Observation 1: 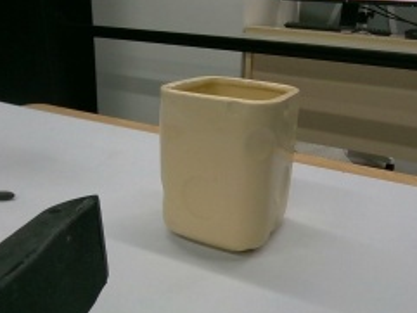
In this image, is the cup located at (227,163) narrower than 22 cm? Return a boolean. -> True
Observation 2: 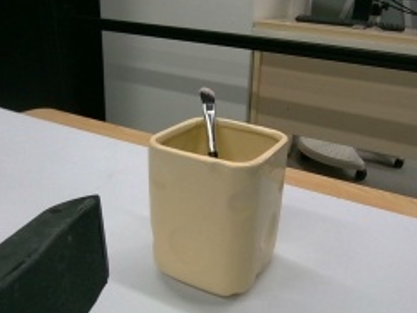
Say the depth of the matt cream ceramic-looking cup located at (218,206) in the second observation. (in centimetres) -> 23.2 cm
